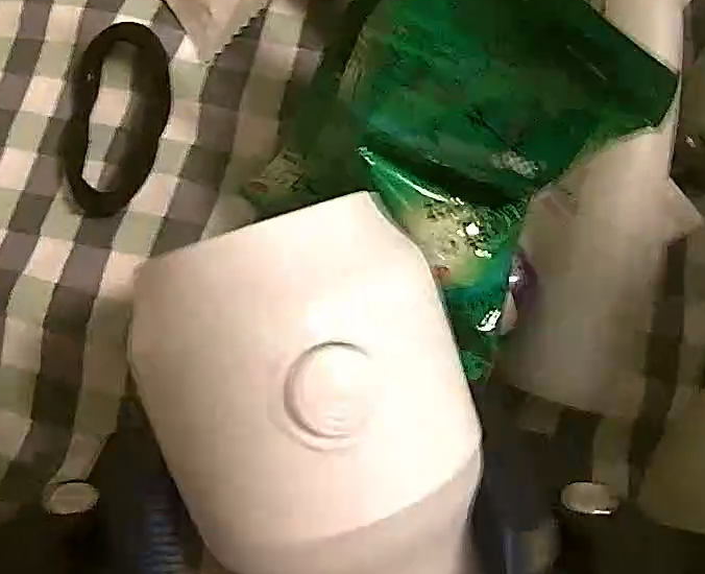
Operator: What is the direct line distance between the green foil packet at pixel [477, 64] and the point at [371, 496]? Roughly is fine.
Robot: It's about 7cm.
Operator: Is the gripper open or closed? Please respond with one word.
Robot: Open
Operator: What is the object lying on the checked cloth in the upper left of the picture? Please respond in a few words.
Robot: A black oval loop
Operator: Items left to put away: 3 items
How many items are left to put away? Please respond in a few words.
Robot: 3 items
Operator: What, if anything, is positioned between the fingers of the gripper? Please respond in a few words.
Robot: A white container
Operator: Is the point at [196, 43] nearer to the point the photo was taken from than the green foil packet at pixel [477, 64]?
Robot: No.
